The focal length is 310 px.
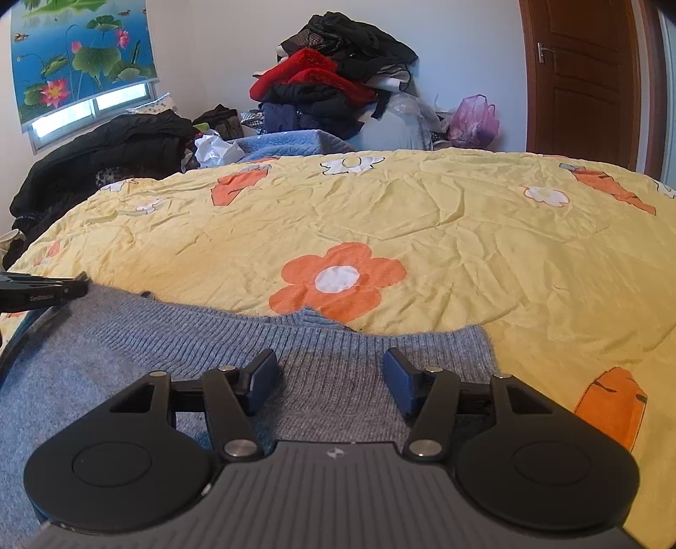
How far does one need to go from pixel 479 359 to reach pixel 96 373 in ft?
0.678

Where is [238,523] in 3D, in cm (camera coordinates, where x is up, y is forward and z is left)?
(-3.7, 3.6, 1.5)

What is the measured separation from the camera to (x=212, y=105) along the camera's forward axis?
7.918 feet

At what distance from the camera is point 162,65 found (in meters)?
1.874

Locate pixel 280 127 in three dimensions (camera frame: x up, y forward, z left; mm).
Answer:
(766, 1402, 262)

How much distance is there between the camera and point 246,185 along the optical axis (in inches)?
18.08

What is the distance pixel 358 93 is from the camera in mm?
1466

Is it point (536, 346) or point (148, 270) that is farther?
point (148, 270)

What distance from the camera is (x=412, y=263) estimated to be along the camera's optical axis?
23.5cm

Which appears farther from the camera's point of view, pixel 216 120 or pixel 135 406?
pixel 216 120

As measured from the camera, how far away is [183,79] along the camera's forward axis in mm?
2124

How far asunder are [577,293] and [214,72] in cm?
302.1

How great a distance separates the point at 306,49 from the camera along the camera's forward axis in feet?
4.193

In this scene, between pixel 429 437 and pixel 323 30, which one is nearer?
pixel 429 437

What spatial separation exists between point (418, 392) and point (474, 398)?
0.019 metres

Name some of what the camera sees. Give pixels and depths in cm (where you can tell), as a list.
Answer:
- pink bag (473, 118): 149.5 cm
- grey-blue knitted sweater (127, 380)
- wooden door (587, 76)

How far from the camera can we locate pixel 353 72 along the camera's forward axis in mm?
1422
